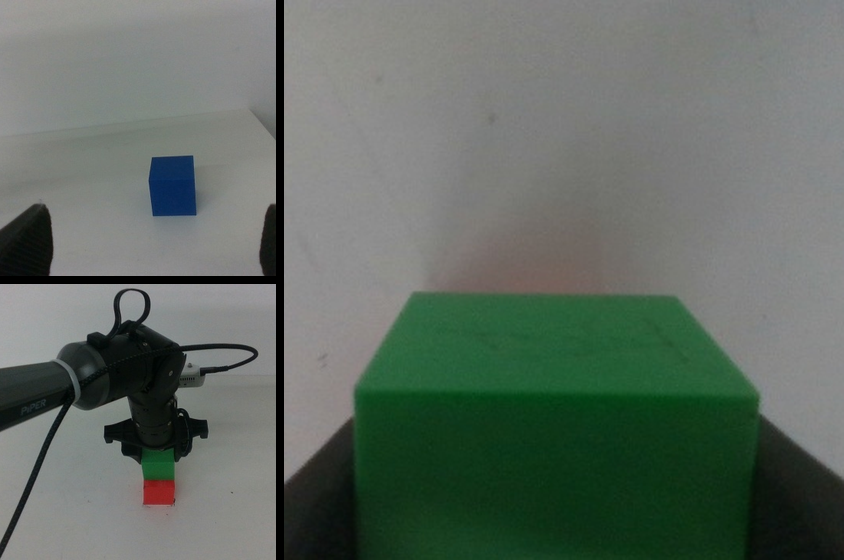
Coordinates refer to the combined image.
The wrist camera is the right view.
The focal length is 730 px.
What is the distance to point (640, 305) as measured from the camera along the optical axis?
16.2 cm

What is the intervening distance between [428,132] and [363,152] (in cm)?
1.7

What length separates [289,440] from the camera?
0.19m

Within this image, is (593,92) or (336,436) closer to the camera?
(336,436)

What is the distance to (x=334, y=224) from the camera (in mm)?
182

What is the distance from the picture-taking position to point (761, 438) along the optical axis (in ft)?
0.34

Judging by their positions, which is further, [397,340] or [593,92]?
[593,92]

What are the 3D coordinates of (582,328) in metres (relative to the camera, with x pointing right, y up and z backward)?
(0.004, -0.009, -0.140)

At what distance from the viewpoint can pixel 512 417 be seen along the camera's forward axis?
96 millimetres

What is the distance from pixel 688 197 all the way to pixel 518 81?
53mm

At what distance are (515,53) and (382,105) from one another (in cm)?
3.5

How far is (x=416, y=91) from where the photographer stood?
18.0cm

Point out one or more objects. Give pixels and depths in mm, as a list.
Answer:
- green cube [557, 409]: 97 mm

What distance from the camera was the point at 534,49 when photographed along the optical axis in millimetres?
182

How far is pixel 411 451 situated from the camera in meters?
0.10

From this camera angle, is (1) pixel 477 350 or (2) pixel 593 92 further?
(2) pixel 593 92

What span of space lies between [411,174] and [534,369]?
0.09 metres

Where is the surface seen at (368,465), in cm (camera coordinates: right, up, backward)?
(-2.6, -2.5, -9.7)
